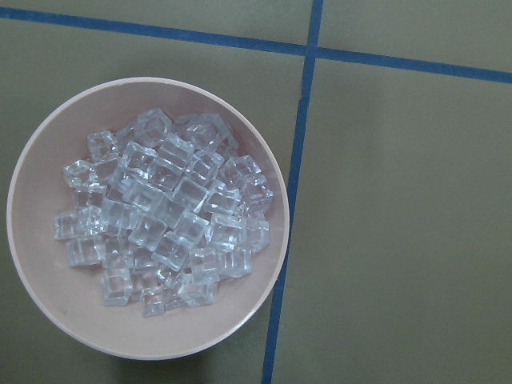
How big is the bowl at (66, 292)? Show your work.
True span: about 19.9 cm
Edges: (148, 78), (148, 359)
Apparent span = 359 - 78 = 281 px
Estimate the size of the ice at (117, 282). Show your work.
True span: about 3.1 cm
Edges: (117, 269), (117, 306)
Apparent span = 306 - 269 = 37 px
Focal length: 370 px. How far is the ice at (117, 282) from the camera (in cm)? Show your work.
Distance from the camera = focal length * true span / apparent span = 370 * 3.1 / 37 = 31.0 cm
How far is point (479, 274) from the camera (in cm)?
36.1
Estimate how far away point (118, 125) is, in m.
0.313
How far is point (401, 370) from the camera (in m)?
0.365
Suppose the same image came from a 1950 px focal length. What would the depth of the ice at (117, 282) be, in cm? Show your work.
Distance from the camera = focal length * true span / apparent span = 1950 * 3.1 / 37 = 163.4 cm
